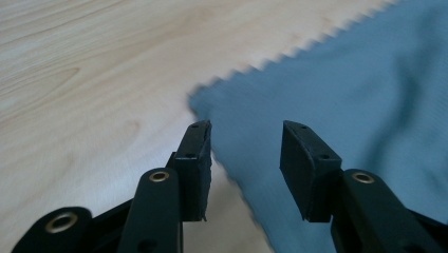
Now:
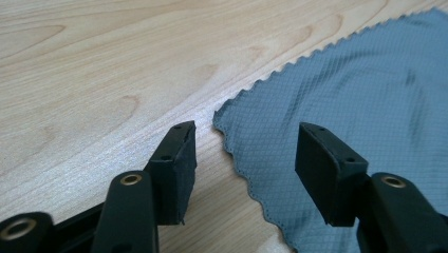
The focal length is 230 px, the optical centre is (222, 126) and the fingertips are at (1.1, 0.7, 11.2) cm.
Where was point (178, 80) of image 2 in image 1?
[172, 102]
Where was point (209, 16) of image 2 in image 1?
[199, 40]
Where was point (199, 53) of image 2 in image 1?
[191, 75]
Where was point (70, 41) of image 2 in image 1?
[83, 80]
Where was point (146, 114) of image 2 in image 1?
[145, 135]
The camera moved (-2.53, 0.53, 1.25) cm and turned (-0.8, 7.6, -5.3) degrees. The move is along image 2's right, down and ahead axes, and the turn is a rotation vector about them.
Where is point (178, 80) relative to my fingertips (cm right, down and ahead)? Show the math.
Match in image 1: (172, 102)
Lens distortion: small
Corrected for the turn = (172, 102) rotated by (0.8, -7.6, 5.3) degrees = (142, 92)
Parallax in x = 142 − 178 = -36 px
Pixels from centre = 142 − 222 = -80 px
Depth = (focal length × move right − pixels from centre × move ahead) / parallax = (230 × (-2.53) − (-80) × 1.25) / (-36) = (-581.9 − (-100)) / (-36) = -481.9 / (-36) = 13.4 cm
Right of the camera = (x − centre x) × depth / focal length = (178 − 222) × 13.4 / 230 = -2.6 cm
Down from the camera = (y − centre y) × depth / focal length = (80 − 126) × 13.4 / 230 = -2.7 cm
From the fingertips = (right, down, depth) − fingertips = (-2.6, -2.7, 13.4) − (1.1, 0.7, 11.2) = (-3.7, -3.4, 2.2) cm
Between the fingers? no
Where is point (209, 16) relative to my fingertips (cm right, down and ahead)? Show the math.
Match in image 1: (199, 40)
Lens distortion: small
Corrected for the turn = (199, 40) rotated by (0.8, -7.6, 5.3) degrees = (176, 31)
Parallax in x = 176 − 209 = -33 px
Pixels from centre = 176 − 222 = -46 px
Depth = (focal length × move right − pixels from centre × move ahead) / parallax = (230 × (-2.53) − (-46) × 1.25) / (-33) = (-581.9 − (-57.5)) / (-33) = -524.4 / (-33) = 15.9 cm
Right of the camera = (x − centre x) × depth / focal length = (209 − 222) × 15.9 / 230 = -0.9 cm
Down from the camera = (y − centre y) × depth / focal length = (16 − 126) × 15.9 / 230 = -7.6 cm
From the fingertips = (right, down, depth) − fingertips = (-0.9, -7.6, 15.9) − (1.1, 0.7, 11.2) = (-2.0, -8.3, 4.7) cm
Between the fingers? no
